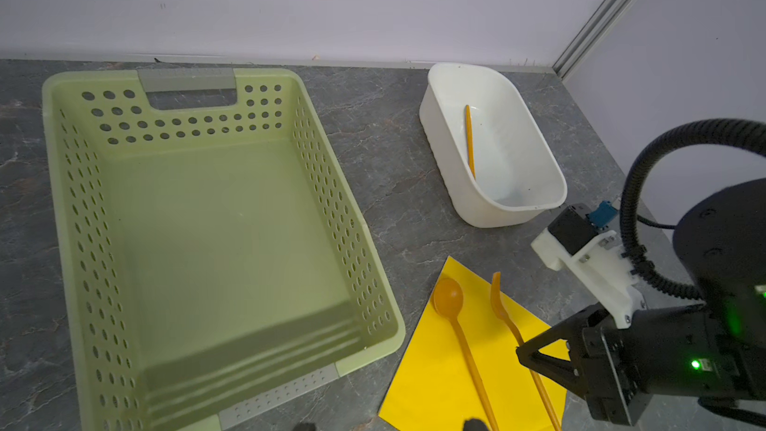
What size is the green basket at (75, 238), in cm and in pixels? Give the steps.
Actual size ≈ 29.4 cm
Edge pixels: (204, 74), (248, 418)
Size in pixels = √((248 − 204)² + (418 − 74)²) = 347 px
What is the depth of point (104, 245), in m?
0.263
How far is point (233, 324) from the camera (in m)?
0.299
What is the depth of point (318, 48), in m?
0.492
